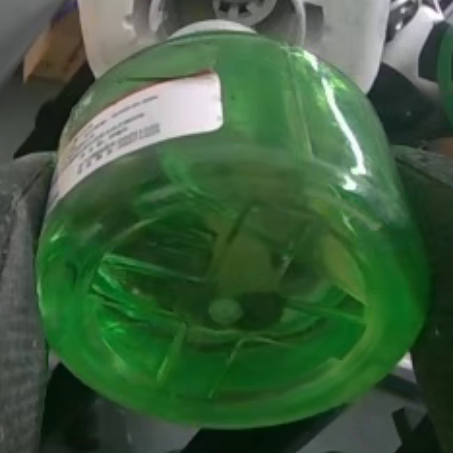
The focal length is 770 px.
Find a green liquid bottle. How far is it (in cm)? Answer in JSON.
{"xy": [231, 271], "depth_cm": 8.4}
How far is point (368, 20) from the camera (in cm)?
12.5
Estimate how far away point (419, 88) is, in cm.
37.4
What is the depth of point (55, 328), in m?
0.086
